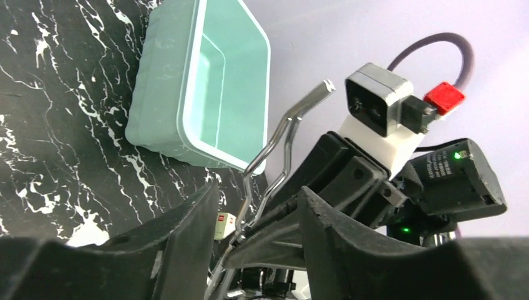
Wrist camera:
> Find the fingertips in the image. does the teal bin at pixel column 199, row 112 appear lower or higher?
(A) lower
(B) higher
B
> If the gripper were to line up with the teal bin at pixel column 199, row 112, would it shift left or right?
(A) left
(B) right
A
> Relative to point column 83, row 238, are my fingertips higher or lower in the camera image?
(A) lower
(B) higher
B
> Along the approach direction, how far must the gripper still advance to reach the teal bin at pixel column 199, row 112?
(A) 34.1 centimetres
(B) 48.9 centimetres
A
